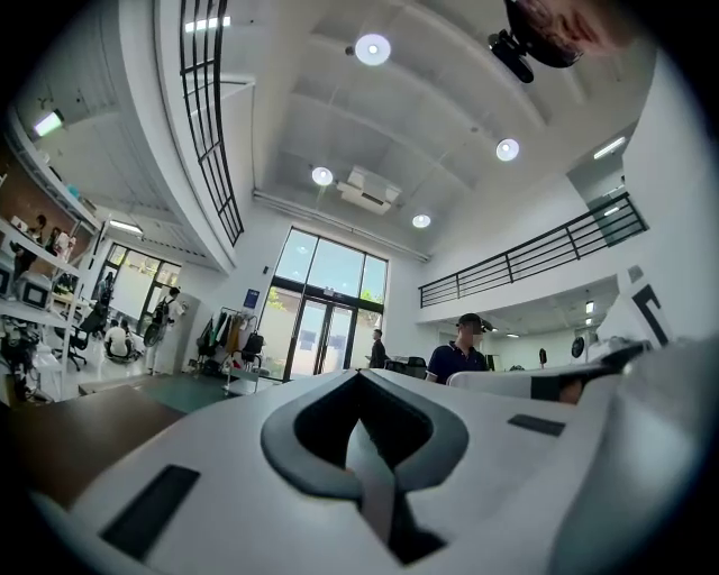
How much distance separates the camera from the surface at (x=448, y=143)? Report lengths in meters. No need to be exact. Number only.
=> 3.39
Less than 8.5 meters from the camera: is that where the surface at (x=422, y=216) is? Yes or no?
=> yes
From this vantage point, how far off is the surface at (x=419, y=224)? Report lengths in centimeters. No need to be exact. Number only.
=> 478
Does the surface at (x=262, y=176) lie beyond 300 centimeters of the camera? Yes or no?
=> yes
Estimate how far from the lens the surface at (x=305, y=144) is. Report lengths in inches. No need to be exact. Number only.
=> 147
